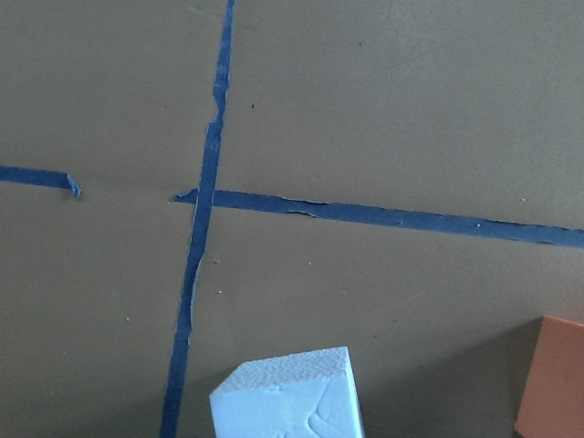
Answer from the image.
the surface at x=193, y=40 depth ... 26.0 cm.
distance camera to the surface at x=54, y=51 ... 27.1 cm.
point-to-point distance the surface at x=253, y=326–the surface at x=213, y=228 ... 6.0 cm.
the surface at x=193, y=40 → the surface at x=278, y=282 length ... 15.7 cm.
measured depth of the surface at x=278, y=282 ... 23.8 cm.
